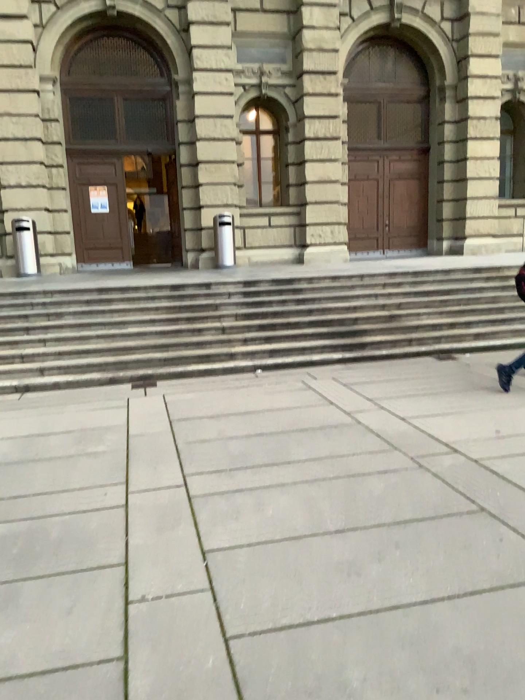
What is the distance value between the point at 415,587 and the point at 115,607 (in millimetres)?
1362

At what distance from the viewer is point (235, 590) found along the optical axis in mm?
2682

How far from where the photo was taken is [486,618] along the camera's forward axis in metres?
2.43

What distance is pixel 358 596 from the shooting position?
2605 millimetres

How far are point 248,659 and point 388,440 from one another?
8.76 feet

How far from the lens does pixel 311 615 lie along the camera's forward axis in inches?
97.7

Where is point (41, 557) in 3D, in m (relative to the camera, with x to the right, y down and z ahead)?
(-1.16, 1.14, 3.06)

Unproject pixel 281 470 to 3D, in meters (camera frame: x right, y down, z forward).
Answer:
(0.14, 0.91, 4.11)

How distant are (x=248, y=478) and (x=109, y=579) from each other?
53.4 inches

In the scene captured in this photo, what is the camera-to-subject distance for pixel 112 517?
11.5ft

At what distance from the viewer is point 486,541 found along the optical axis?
3.04m

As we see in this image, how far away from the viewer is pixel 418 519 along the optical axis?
3297 mm

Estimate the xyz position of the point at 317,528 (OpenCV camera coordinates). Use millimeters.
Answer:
(313, 1040, 3256)

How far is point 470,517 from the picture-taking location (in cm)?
331

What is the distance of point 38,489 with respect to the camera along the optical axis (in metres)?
3.97
